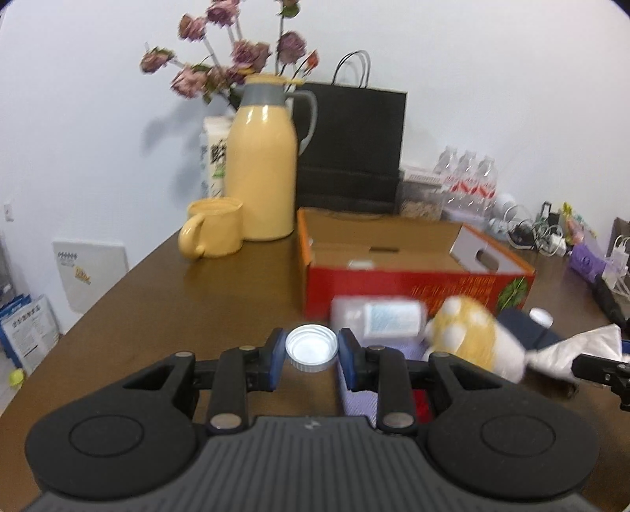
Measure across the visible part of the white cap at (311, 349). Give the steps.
Physical size ≈ 2.3 cm
Endpoints: (311, 324), (311, 372)
Apparent size = 372 − 324 = 48 px
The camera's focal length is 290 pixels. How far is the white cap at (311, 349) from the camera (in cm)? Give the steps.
Depth = focal length × physical size / apparent size = 290 × 2.3 / 48 = 13.9 cm
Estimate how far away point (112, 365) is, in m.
0.224
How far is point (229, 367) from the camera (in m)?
0.087
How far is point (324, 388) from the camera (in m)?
0.239
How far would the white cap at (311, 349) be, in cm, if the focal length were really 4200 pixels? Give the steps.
Depth = focal length × physical size / apparent size = 4200 × 2.3 / 48 = 201.2 cm
